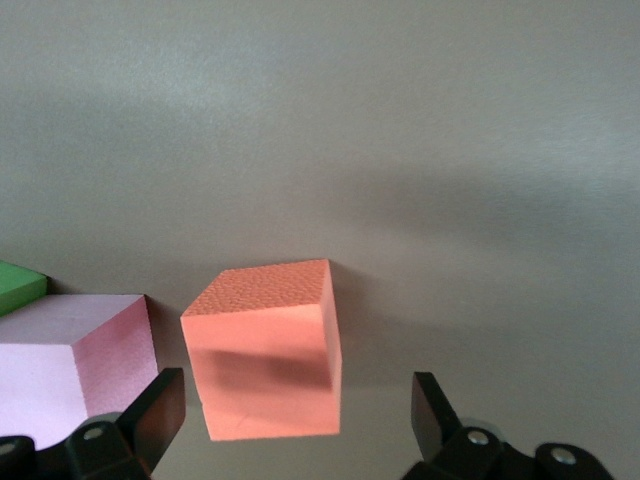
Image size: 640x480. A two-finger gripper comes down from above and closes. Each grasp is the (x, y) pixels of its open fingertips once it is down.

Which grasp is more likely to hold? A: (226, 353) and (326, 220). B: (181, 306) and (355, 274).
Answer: B

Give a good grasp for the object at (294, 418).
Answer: [[184, 299], [355, 293]]

